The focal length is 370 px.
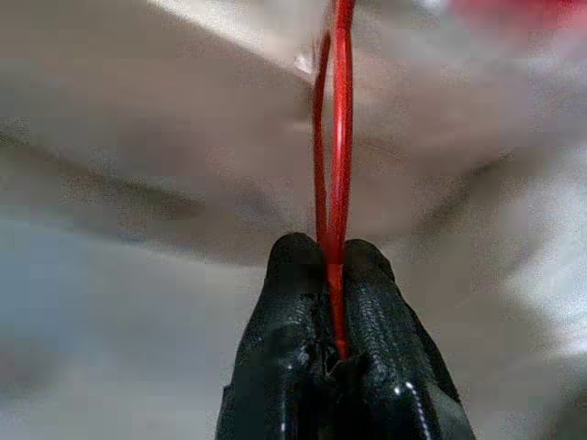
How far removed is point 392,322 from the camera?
6.3 centimetres

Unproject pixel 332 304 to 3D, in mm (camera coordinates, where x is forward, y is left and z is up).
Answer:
(70, -7, -17)

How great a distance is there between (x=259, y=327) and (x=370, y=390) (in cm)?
2.1

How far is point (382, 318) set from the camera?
63 millimetres

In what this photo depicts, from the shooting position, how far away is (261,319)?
65mm

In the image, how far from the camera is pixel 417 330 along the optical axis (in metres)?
0.07

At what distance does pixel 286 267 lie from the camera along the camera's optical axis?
0.240 ft

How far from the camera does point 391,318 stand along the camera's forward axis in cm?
6.4

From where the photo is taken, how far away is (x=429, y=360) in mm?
60

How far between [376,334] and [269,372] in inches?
0.73

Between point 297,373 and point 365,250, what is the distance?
33 millimetres

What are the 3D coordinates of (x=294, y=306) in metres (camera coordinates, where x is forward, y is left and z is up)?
(0.064, 0.000, -0.015)

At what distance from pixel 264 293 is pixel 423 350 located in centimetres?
3.0

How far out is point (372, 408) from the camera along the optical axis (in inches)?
2.22
